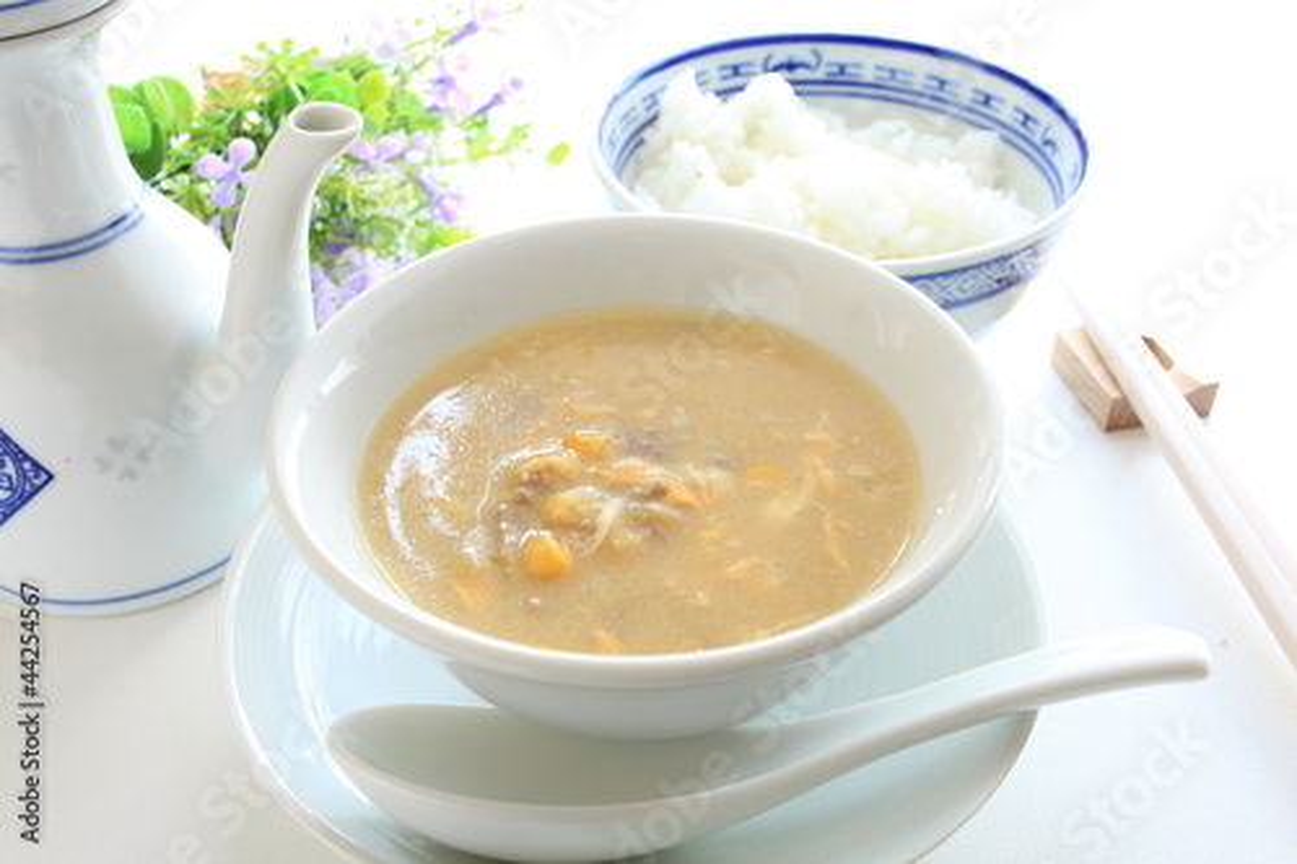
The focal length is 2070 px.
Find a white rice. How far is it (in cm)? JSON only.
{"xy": [826, 172], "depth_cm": 52.7}
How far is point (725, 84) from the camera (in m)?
0.568
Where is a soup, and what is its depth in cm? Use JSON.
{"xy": [639, 486], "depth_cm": 38.7}
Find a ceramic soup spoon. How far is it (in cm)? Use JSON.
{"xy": [693, 777], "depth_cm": 36.6}
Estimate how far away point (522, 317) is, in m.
0.430
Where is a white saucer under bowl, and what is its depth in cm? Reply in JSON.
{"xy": [836, 821], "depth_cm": 36.3}
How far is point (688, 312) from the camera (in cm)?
43.2
